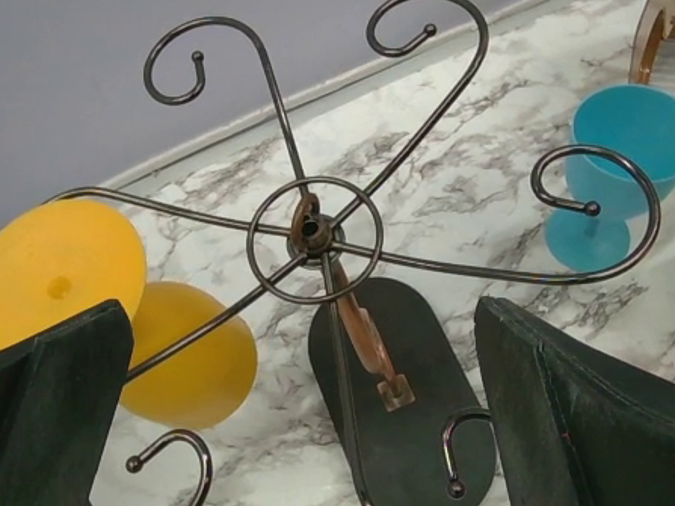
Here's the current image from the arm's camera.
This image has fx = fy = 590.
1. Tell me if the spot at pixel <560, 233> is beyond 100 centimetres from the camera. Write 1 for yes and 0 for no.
0
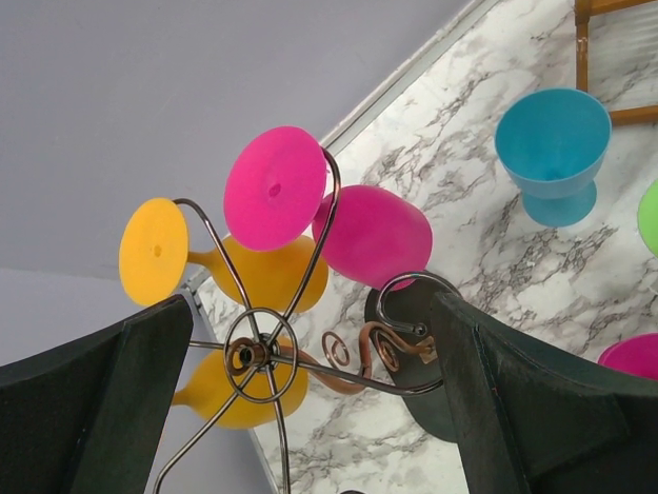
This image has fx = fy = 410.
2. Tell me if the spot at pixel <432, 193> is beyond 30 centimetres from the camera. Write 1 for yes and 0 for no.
1
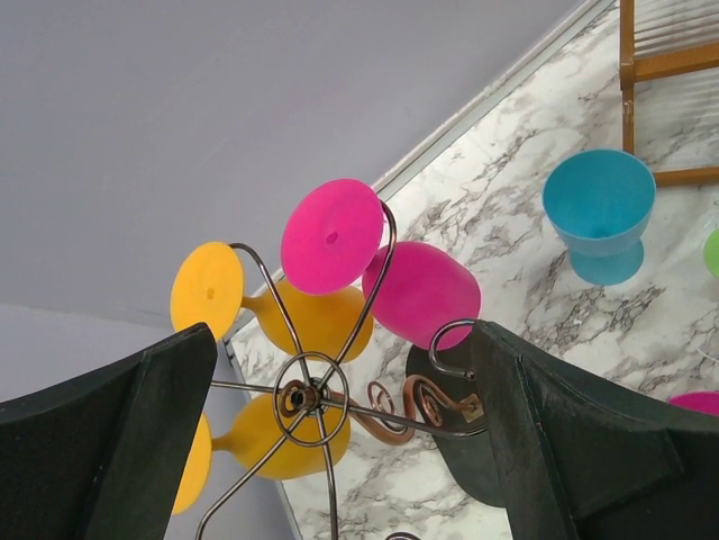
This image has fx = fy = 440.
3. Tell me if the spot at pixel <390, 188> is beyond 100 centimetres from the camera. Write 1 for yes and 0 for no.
0
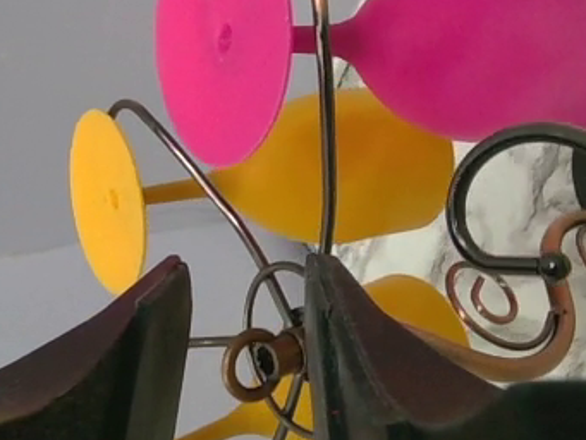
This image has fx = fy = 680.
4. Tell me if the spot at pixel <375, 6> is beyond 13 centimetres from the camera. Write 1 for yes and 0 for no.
1
